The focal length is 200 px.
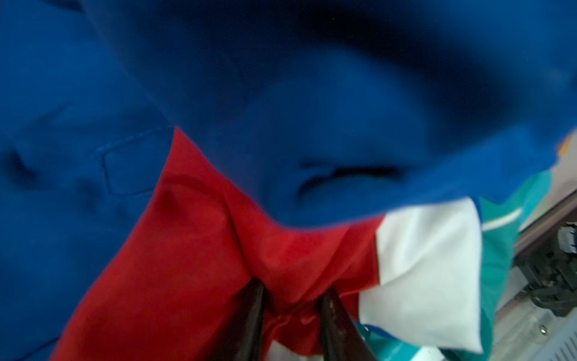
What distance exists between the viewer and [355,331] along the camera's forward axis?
6.4cm

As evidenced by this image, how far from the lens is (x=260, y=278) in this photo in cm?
8.3

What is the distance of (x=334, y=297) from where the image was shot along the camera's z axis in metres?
0.08

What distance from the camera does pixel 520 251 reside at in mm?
256

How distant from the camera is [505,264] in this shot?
0.11 m

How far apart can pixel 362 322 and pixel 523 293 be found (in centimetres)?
29.5

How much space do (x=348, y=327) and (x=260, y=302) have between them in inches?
1.34

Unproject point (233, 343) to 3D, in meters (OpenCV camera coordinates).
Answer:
(-0.017, 0.046, 0.060)

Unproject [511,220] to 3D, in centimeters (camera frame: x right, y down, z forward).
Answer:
(11.5, 2.0, 10.4)

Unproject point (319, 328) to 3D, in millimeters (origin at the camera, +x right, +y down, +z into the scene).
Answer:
(12, 59, 84)

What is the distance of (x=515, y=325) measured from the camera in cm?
23.0

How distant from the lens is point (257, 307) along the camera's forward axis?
0.08 meters

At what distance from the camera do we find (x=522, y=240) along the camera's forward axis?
261mm

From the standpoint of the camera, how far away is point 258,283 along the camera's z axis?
8.7cm

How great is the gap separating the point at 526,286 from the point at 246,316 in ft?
1.19
